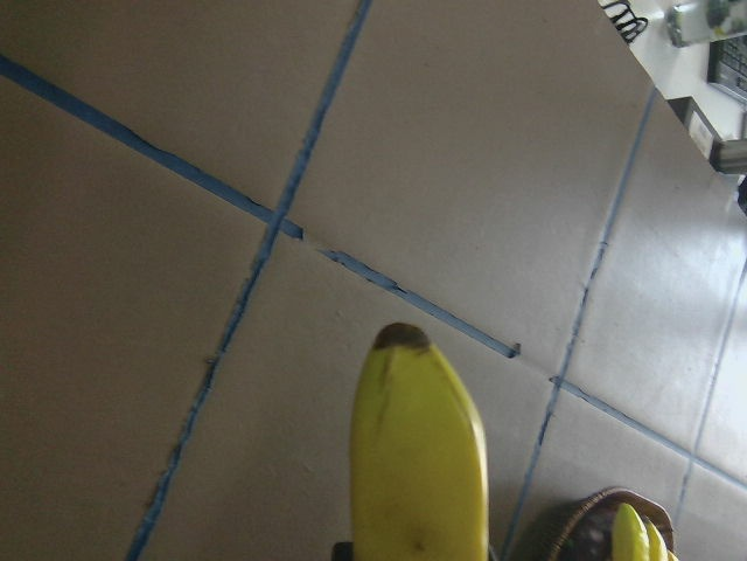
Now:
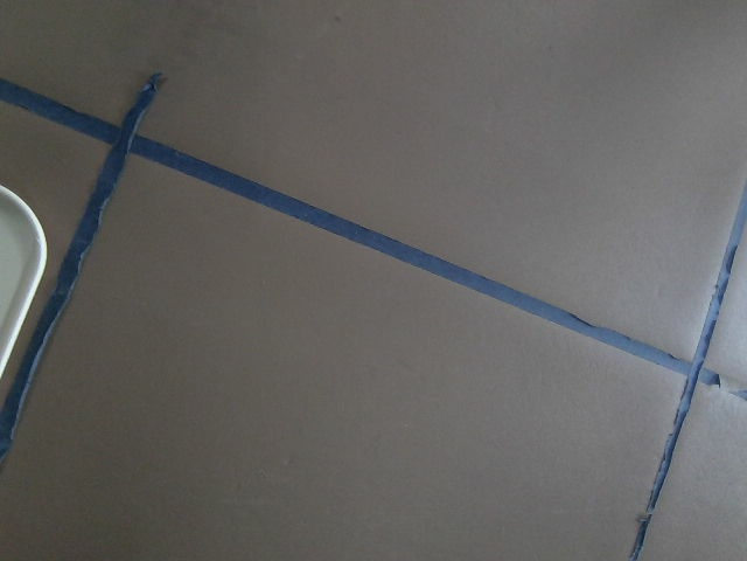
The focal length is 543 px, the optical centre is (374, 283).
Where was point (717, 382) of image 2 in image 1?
[300, 236]
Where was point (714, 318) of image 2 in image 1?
[300, 173]
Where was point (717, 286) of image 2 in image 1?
[304, 141]
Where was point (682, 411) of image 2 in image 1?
[260, 258]
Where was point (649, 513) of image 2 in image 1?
[218, 355]
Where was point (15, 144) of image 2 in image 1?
out of view
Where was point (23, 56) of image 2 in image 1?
out of view
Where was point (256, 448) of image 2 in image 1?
out of view
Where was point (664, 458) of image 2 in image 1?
[238, 303]
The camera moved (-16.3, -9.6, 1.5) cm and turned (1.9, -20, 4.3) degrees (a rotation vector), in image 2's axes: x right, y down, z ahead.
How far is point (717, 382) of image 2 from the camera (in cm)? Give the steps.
In image 1: (300, 236)
Lens distortion: small
Without the rotation = (300, 236) rotated by (-1.9, 20, -4.3) degrees = (489, 252)
Shift in x = 489 − 717 = -228 px
Pixels from centre = 489 − 374 = 115 px
Depth = (focal length × move right − pixels from centre × move ahead) ÷ shift = (543 × (-16.3) − 115 × 1.5) ÷ (-228) = (-8850.9 − 172.5) ÷ (-228) = -9023.4 ÷ (-228) = 39.6 cm
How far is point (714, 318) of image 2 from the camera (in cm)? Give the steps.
In image 1: (300, 173)
Lens distortion: small
Without the rotation = (300, 173) rotated by (-1.9, 20, -4.3) degrees = (484, 189)
Shift in x = 484 − 714 = -230 px
Pixels from centre = 484 − 374 = 110 px
Depth = (focal length × move right − pixels from centre × move ahead) ÷ shift = (543 × (-16.3) − 110 × 1.5) ÷ (-230) = (-8850.9 − 165) ÷ (-230) = -9015.9 ÷ (-230) = 39.2 cm
